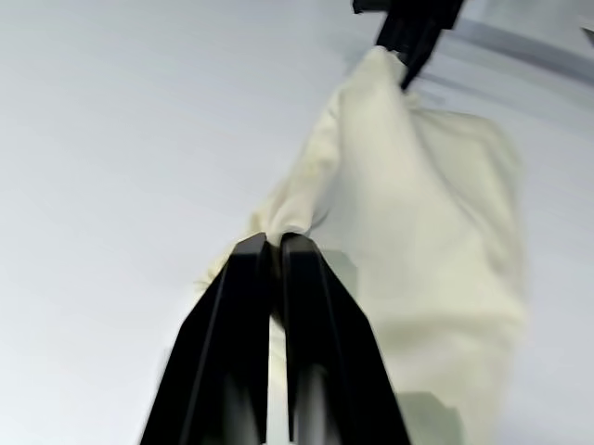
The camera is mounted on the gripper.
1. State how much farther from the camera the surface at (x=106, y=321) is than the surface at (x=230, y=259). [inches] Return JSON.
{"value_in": 2.4}
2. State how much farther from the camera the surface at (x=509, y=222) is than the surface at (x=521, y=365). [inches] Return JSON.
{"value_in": 2.0}
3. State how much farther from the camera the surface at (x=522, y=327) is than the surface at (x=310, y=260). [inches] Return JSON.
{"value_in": 3.2}
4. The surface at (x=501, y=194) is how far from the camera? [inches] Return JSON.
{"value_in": 8.2}
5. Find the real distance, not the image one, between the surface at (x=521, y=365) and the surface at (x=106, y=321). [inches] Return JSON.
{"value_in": 8.3}
